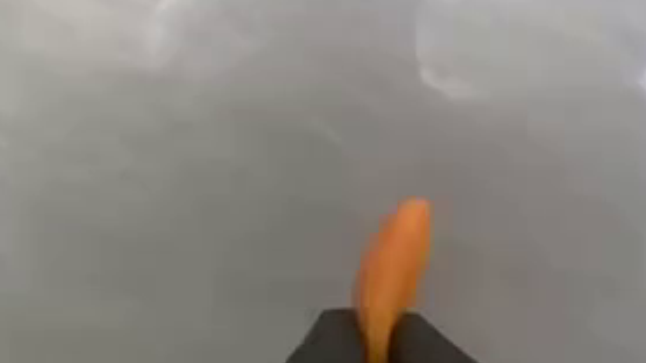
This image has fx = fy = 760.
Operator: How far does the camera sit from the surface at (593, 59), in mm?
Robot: 122 millimeters
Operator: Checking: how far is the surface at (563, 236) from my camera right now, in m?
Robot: 0.128 meters
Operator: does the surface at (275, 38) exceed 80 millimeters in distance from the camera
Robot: yes
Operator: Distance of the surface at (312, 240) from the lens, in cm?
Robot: 12.8 centimeters
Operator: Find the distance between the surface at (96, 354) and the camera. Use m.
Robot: 0.131 meters
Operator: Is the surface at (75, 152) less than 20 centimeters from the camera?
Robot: yes
